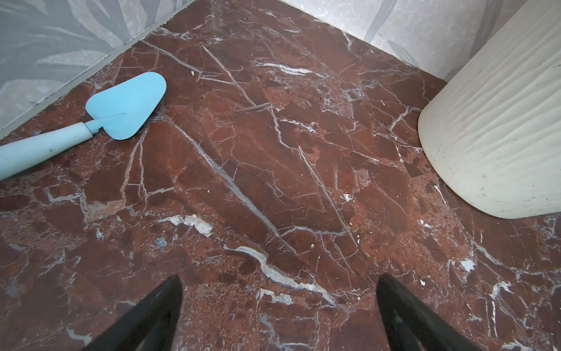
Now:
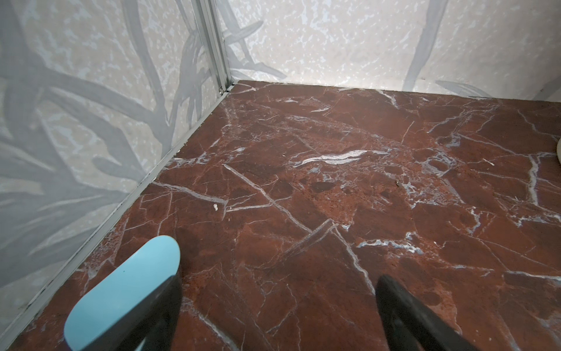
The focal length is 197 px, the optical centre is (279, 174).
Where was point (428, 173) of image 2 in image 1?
[343, 97]
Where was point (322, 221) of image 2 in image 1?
[265, 102]
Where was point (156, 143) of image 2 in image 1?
[142, 10]
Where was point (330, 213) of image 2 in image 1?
[271, 99]
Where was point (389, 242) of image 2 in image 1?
[300, 123]
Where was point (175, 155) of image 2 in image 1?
[162, 26]
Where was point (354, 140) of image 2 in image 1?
[307, 62]
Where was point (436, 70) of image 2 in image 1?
[390, 31]
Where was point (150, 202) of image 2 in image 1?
[140, 54]
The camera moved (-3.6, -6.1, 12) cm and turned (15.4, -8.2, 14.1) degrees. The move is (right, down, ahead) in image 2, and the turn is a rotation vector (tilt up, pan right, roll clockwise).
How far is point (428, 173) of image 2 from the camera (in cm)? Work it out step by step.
In image 1: (343, 97)
Lens distortion: small
With the camera's turn undone = (343, 97) rotated by (-15.4, 8.2, -14.1) degrees = (355, 135)
Disparity in x = 355 - 428 = -73 px
Pixels from centre = 355 - 279 = 76 px
Depth = (focal length · move right - pixels from centre · move ahead) / disparity = (197 · (-3.6) - 76 · 12) / (-73) = (-709.2 - 912) / (-73) = -1621.2 / (-73) = 22.2 cm
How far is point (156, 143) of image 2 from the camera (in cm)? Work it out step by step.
In image 1: (142, 10)
Lens distortion: small, but non-square pixels can throw off triangulation
Depth by eye ≈ 33.5 cm
